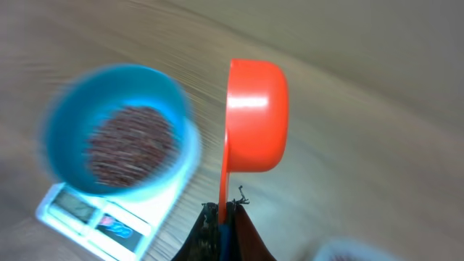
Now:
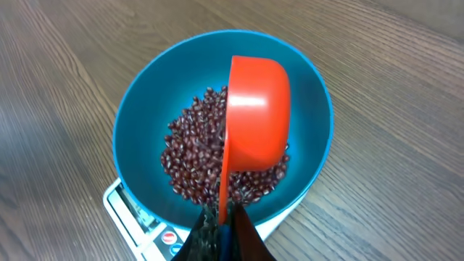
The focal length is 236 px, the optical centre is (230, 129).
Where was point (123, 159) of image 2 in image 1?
[56, 169]
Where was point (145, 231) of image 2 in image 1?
[86, 223]
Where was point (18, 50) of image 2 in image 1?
out of view
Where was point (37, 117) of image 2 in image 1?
out of view
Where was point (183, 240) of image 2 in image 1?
[118, 218]
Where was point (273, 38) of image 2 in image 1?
[147, 67]
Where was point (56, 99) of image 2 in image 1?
out of view
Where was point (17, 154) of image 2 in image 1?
out of view
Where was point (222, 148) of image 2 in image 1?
[130, 145]
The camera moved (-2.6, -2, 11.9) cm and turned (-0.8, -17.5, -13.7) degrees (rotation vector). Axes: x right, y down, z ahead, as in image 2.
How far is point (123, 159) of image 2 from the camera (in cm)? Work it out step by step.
Same point in image 1: (56, 169)
Lens distortion: small
With the camera's turn undone = (56, 169) rotated by (0.8, 17.5, 13.7) degrees = (146, 132)
Parallax in y = 132 - 159 = -27 px
Pixels from centre = 132 - 129 = 3 px
Depth = (focal length * move down - pixels from centre * move ahead) / parallax = (236 * (-2) - 3 * 11.9) / (-27) = (-472 - 35.7) / (-27) = -507.7 / (-27) = 18.8 cm
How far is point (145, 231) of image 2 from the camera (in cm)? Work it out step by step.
Same point in image 1: (86, 223)
Lens distortion: small
With the camera's turn undone = (86, 223) rotated by (0.8, 17.5, 13.7) degrees = (157, 183)
Parallax in y = 183 - 231 = -48 px
Pixels from centre = 183 - 129 = 54 px
Depth = (focal length * move down - pixels from centre * move ahead) / parallax = (236 * (-2) - 54 * 11.9) / (-48) = (-472 - 642.6) / (-48) = -1114.6 / (-48) = 23.2 cm
